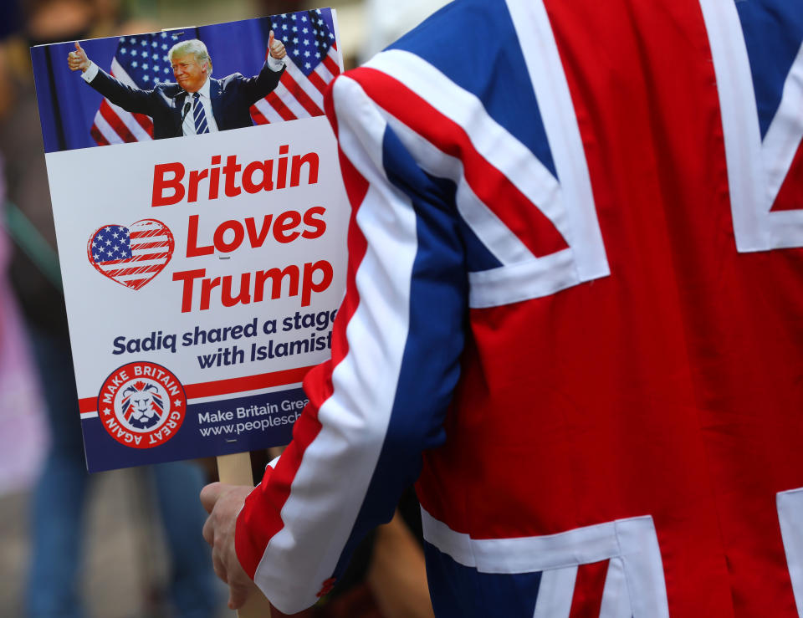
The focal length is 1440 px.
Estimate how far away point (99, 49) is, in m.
1.478
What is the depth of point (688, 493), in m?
1.283
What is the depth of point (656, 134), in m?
1.270
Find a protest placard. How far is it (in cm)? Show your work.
Position in the image: (196, 233)
Edges: (186, 457), (207, 26)
Span in the image = sqrt((207 - 186)**2 + (457 - 26)**2) = 432 px
Real span ~ 45.0 cm
Distance = focal length * real span / span in the image = 1440 * 45.0 / 432 = 150.0 cm
